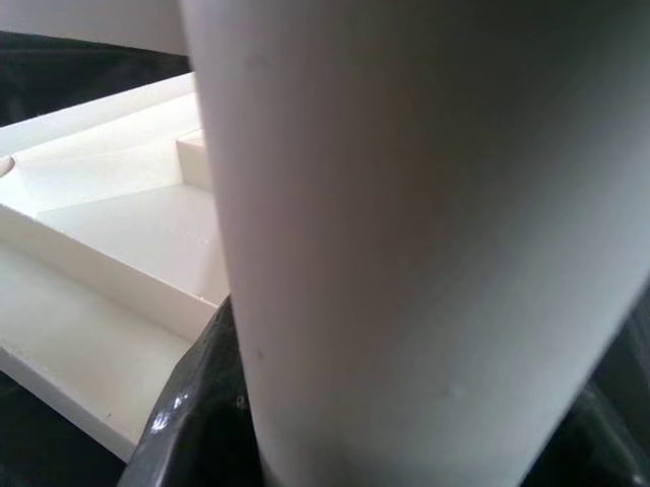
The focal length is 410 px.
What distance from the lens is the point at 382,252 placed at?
4.8 centimetres

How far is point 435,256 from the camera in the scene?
0.154 feet

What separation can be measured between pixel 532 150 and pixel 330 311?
3.0 centimetres

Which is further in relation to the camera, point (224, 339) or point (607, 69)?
point (224, 339)

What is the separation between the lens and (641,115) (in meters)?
0.04

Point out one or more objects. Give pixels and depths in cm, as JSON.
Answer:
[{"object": "leg", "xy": [407, 233], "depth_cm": 4.6}]

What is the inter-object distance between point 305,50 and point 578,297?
46 mm

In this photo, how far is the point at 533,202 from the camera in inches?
1.76

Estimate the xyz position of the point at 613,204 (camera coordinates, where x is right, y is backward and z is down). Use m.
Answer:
(0.034, -0.047, -0.004)

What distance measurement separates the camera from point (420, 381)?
0.181 feet

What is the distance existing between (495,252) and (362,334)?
0.063 ft

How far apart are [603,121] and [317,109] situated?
1.18 inches

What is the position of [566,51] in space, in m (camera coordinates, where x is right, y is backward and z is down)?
(0.022, -0.038, -0.017)

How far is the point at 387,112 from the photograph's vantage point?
0.04 m

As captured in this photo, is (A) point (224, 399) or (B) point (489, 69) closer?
(B) point (489, 69)

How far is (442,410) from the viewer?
57 millimetres

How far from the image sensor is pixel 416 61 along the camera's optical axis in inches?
1.56
